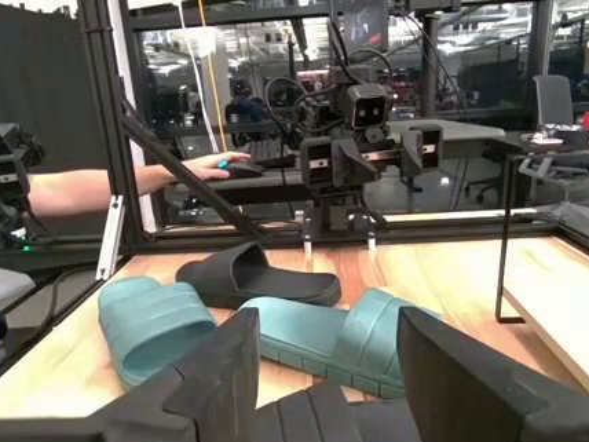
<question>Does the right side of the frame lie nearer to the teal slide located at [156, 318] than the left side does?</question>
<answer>no</answer>
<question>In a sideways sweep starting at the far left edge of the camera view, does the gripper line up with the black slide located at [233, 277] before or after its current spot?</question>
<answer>before</answer>
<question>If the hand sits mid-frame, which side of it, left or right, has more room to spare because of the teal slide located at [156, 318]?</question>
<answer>right</answer>
